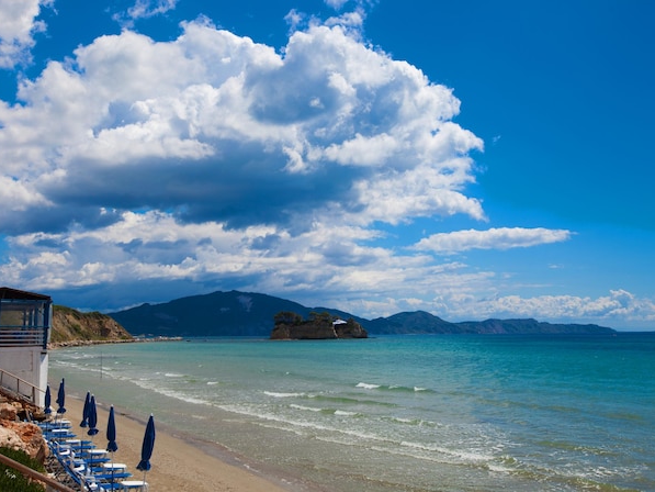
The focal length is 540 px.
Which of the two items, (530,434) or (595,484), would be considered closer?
(595,484)

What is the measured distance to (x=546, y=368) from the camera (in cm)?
6422

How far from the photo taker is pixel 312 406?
32091 mm

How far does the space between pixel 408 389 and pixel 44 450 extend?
30142 millimetres

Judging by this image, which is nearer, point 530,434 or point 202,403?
point 530,434

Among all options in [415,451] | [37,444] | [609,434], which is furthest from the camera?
[609,434]

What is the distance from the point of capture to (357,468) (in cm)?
1826

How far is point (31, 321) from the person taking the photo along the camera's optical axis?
85.9 ft

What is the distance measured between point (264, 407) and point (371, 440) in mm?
10753

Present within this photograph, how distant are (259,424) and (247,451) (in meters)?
5.54

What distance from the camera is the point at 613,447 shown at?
70.7ft

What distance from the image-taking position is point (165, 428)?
82.8 ft

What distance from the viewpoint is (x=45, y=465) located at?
15.6 metres

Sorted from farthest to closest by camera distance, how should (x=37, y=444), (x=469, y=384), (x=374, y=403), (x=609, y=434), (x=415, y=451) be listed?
1. (x=469, y=384)
2. (x=374, y=403)
3. (x=609, y=434)
4. (x=415, y=451)
5. (x=37, y=444)

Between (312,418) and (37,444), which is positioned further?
(312,418)

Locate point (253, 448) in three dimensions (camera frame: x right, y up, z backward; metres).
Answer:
(-2.90, -7.98, -21.36)

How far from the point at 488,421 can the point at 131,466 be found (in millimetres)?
17515

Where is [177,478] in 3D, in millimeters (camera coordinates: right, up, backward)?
(-4682, -7236, -16892)

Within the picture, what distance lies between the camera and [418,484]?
54.1ft

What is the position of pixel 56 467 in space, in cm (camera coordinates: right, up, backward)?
(-797, -651, -1595)

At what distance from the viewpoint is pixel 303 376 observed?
52122 millimetres

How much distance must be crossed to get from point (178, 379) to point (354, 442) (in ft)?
101

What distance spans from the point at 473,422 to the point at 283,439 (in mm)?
10171
